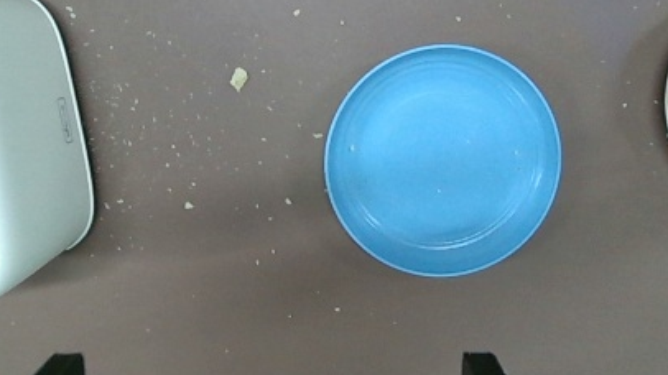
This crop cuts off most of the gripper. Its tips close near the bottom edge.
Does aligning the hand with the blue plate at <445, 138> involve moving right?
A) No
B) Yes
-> B) Yes
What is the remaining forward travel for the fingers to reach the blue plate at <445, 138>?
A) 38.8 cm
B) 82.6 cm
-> A) 38.8 cm
